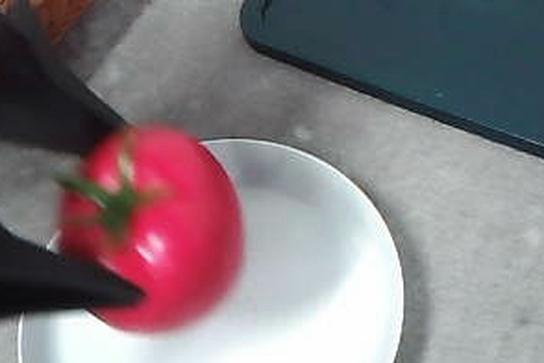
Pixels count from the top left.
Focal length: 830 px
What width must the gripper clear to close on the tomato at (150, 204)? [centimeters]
roughly 5.9 centimeters
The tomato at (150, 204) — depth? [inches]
roughly 11.5 inches
